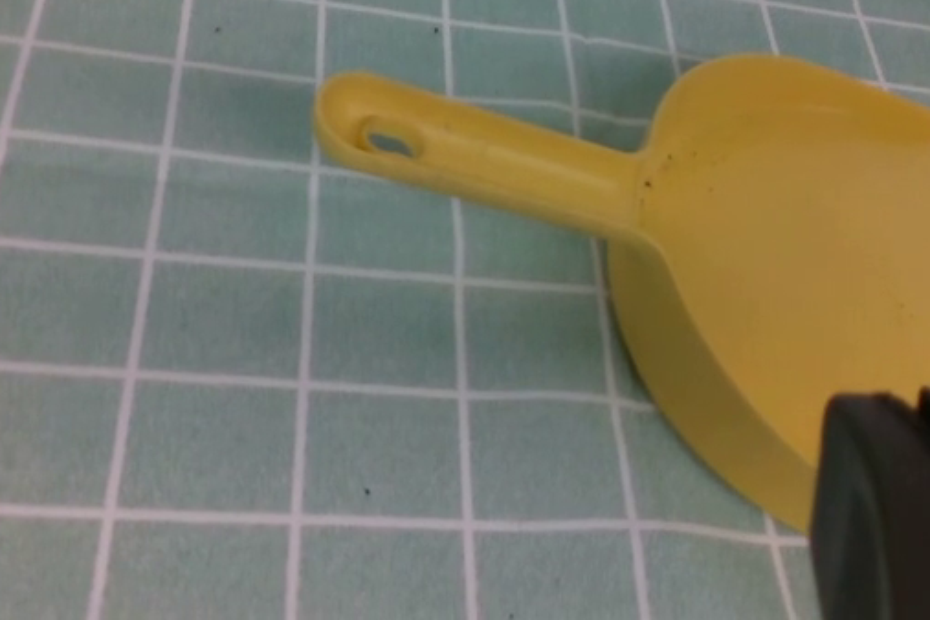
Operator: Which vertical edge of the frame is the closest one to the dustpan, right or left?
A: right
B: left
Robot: A
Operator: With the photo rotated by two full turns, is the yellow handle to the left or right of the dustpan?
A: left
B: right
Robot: A
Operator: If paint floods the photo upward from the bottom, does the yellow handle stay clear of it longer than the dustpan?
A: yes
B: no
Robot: A
